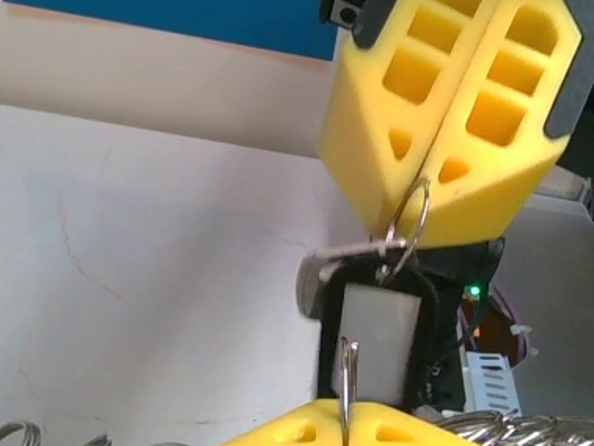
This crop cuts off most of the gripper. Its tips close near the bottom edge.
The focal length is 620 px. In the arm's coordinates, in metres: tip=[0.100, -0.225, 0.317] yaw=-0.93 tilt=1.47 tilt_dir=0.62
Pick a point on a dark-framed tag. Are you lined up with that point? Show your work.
Dark-framed tag: pixel (379, 329)
Going straight down, the gripper lands: below the image
Error right in the image: about 0.006 m
Error up in the image: about 0.025 m
Image right, in the arm's axes = (cos(yaw), sin(yaw)) = (cos(-0.93), sin(-0.93)) = (0.598, -0.802)
Image up, in the arm's axes = (-sin(yaw), cos(yaw)) = (0.802, 0.598)
Move = error right * image right + error up * image up = 0.006 * (0.598, -0.802) + 0.025 * (0.802, 0.598) = (0.024, 0.010) m
Goal = tip + move = (0.100, -0.225) + (0.024, 0.010) = (0.124, -0.215) m
Distance to move = sqrt(0.024^2 + 0.010^2) = 0.026 m
Lined up (within 0.02 m)? 0.026 >= 0.02, so no
